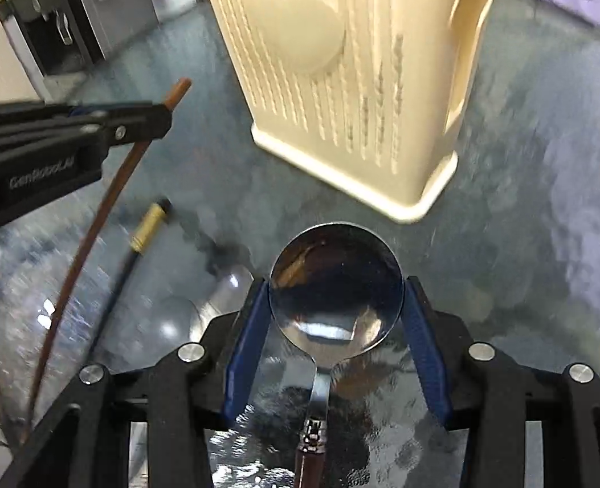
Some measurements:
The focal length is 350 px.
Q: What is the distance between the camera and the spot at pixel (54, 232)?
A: About 23.5cm.
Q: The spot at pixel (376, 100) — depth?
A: About 13.1cm.
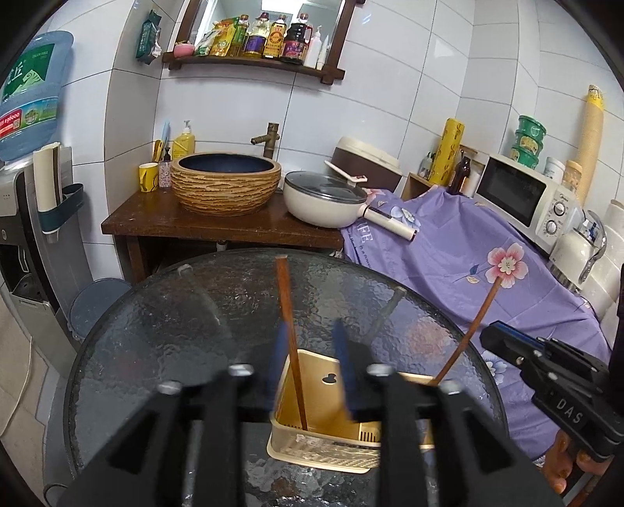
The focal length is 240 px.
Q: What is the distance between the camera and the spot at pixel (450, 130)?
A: About 88.2cm.
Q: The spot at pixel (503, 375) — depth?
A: About 47.4cm.
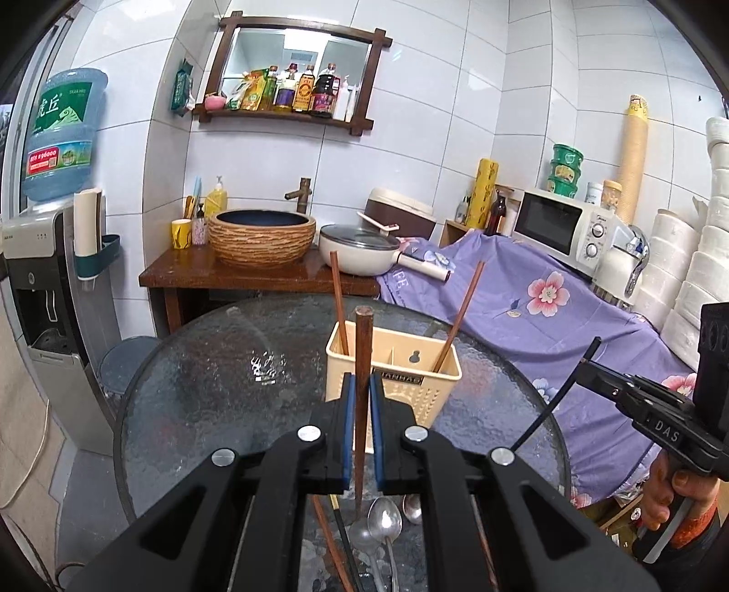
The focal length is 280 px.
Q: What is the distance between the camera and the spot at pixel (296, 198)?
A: About 114.8cm.
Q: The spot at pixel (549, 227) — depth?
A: About 89.0cm.
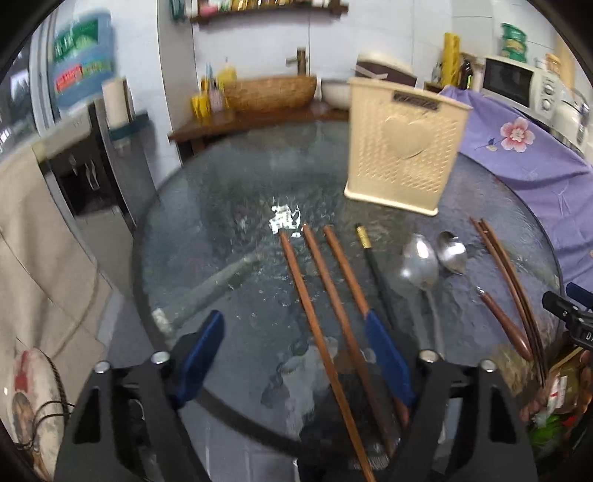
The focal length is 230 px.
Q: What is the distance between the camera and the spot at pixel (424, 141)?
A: About 22.0cm.
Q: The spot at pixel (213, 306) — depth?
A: About 18.0cm.
